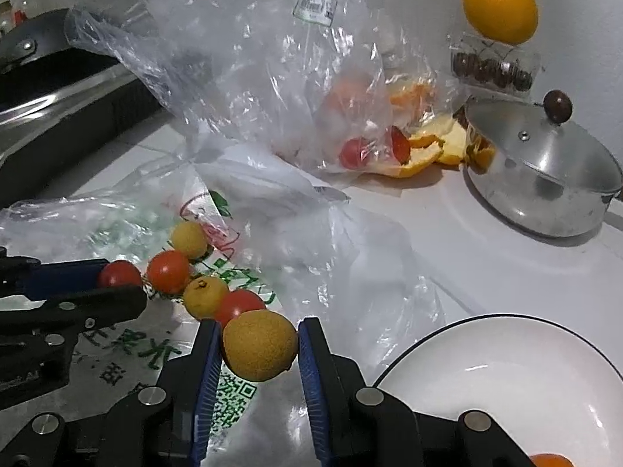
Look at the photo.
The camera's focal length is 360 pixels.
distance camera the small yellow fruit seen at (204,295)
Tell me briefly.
About 0.197 meters from the camera.
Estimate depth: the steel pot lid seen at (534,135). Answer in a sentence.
It's 0.218 meters away.
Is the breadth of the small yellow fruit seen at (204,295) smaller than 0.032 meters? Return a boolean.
true
